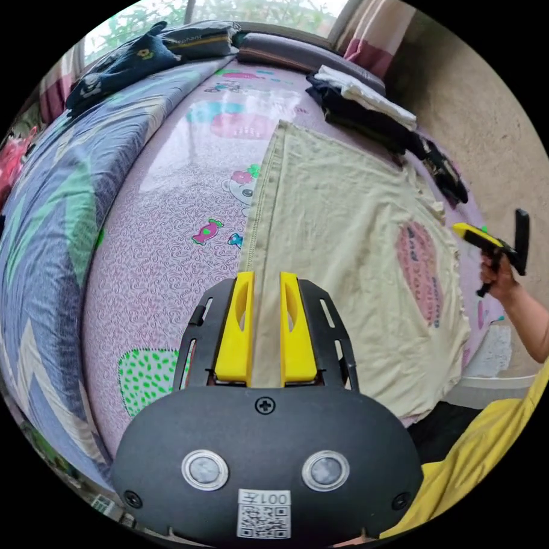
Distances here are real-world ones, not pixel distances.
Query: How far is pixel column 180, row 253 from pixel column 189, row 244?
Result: Approximately 16 millimetres.
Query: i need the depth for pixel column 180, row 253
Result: It's roughly 183 millimetres from the lens.
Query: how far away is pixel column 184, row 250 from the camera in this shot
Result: Somewhere near 185 millimetres.
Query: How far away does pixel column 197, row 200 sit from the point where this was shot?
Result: Its depth is about 209 millimetres.
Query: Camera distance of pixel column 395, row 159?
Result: 412 millimetres from the camera.
